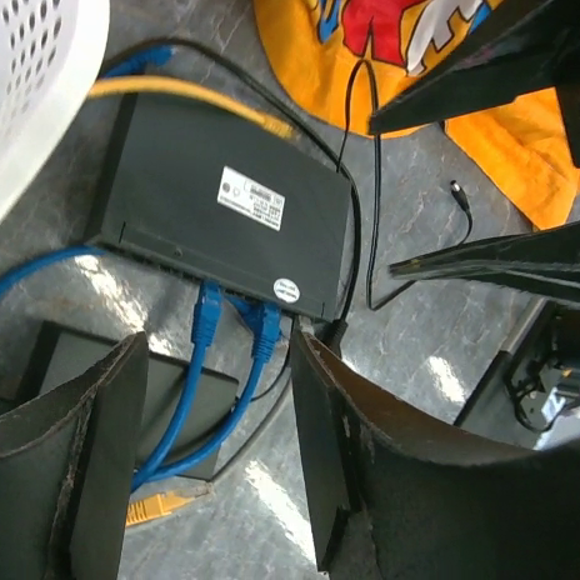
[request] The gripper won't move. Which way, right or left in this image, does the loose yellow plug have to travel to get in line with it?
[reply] right
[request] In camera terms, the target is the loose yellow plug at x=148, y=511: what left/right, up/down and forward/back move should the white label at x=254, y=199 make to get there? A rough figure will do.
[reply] left by 50 mm, down by 146 mm, back by 75 mm
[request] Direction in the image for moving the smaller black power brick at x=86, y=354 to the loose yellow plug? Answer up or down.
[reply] down
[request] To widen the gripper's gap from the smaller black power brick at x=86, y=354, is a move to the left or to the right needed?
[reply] right
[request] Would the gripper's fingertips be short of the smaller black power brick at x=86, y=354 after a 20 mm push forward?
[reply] yes
